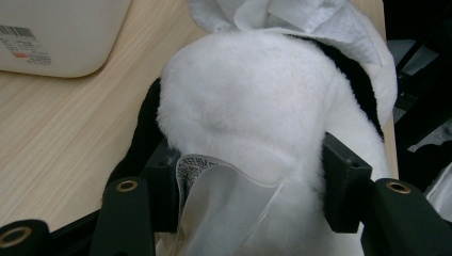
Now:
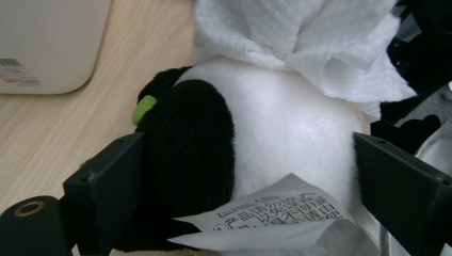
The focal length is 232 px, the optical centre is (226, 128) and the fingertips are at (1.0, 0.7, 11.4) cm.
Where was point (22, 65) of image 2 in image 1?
[35, 37]
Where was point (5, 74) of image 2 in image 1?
[15, 46]
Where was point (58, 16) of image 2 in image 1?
out of view
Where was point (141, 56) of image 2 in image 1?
[158, 49]
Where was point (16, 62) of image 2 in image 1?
[29, 32]
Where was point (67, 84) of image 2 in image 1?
[80, 68]
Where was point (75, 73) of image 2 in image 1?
[89, 55]
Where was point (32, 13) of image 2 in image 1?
out of view
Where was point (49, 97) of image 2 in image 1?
[58, 80]
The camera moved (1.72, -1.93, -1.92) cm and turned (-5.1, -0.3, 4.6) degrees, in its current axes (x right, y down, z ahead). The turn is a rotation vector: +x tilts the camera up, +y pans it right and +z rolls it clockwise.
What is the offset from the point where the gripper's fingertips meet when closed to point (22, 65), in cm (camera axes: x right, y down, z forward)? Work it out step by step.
Same point in image 1: (35, 37)
Lens distortion: small
Corrected for the turn = (35, 37) rotated by (5.1, 0.3, -4.6) degrees = (22, 29)
Disparity in y = 29 - 65 = -36 px
Pixels from centre = 29 - 128 = -99 px
Depth = (focal length × move down - pixels from centre × move ahead) / disparity = (232 × (-1.93) - (-99) × (-1.92)) / (-36) = (-447.76 - 190.08) / (-36) = -637.84 / (-36) = 17.7 cm
Right of the camera = (x - centre x) × depth / focal length = (22 - 226) × 17.7 / 232 = -15.6 cm
Down from the camera = (y - centre y) × depth / focal length = (65 - 128) × 17.7 / 232 = -4.8 cm
From the fingertips = (right, down, depth) - fingertips = (-15.6, -4.8, 17.7) - (1.0, 0.7, 11.4) = (-16.6, -5.5, 6.3) cm
Would closing now pinch that exact spot? no
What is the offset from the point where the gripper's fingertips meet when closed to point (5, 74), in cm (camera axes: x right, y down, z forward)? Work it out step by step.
Same point in image 1: (15, 46)
Lens distortion: small
Corrected for the turn = (15, 46) rotated by (5.1, 0.3, -4.6) degrees = (3, 40)
Disparity in y = 40 - 74 = -34 px
Pixels from centre = 40 - 128 = -88 px
Depth = (focal length × move down - pixels from centre × move ahead) / disparity = (232 × (-1.93) - (-88) × (-1.92)) / (-34) = (-447.76 - 168.96) / (-34) = -616.72 / (-34) = 18.1 cm
Right of the camera = (x - centre x) × depth / focal length = (5 - 226) × 18.1 / 232 = -17.2 cm
Down from the camera = (y - centre y) × depth / focal length = (74 - 128) × 18.1 / 232 = -4.2 cm
From the fingertips = (right, down, depth) - fingertips = (-17.2, -4.2, 18.1) - (1.0, 0.7, 11.4) = (-18.2, -4.9, 6.7) cm
Would closing now pinch that exact spot? no
